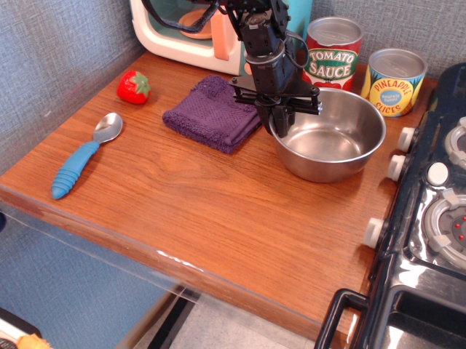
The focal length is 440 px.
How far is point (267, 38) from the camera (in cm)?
40.8
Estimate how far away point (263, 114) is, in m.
0.484
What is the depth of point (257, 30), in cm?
40.3
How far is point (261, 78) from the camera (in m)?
0.447
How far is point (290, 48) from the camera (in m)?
0.450
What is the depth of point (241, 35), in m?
0.426
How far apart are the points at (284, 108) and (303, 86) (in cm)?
3.0
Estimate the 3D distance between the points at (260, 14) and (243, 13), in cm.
2.8
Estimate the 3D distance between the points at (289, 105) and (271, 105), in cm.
2.2
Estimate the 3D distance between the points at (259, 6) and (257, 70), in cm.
7.5
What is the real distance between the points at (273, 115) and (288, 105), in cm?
3.6
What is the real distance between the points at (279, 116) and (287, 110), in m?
0.012
